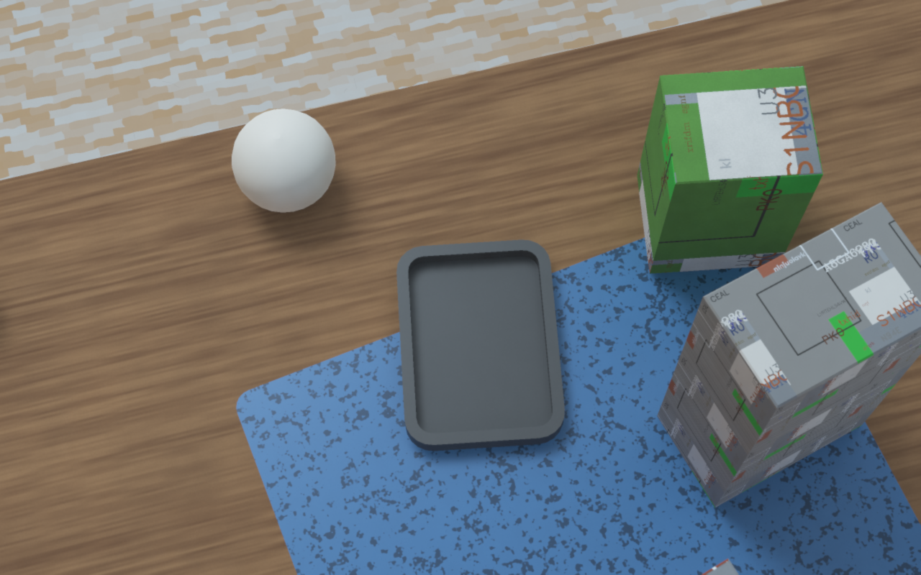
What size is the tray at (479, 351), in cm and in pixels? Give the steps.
Actual size ≈ 11.6 cm
Edge pixels: (473, 243), (486, 447)
Size in the image = √((486 − 473)² + (447 − 243)²) = 204 px
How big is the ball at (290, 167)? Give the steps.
Actual size ≈ 5.5 cm
Edge pixels: (246, 124), (320, 197)
Size in the image = √((320 − 246)² + (197 − 124)²) = 104 px
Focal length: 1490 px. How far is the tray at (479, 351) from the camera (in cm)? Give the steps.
Depth = focal length × actual size ÷ size in the image = 1490 × 11.6 ÷ 204 = 84.7 cm
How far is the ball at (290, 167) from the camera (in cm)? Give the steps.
Depth = focal length × actual size ÷ size in the image = 1490 × 5.5 ÷ 104 = 78.8 cm
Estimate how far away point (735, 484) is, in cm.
74.0
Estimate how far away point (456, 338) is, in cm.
80.8
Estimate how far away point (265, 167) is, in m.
0.794
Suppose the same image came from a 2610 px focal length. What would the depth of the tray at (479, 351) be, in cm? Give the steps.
Depth = focal length × actual size ÷ size in the image = 2610 × 11.6 ÷ 204 = 148.4 cm
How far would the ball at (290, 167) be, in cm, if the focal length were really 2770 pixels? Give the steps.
Depth = focal length × actual size ÷ size in the image = 2770 × 5.5 ÷ 104 = 146.5 cm
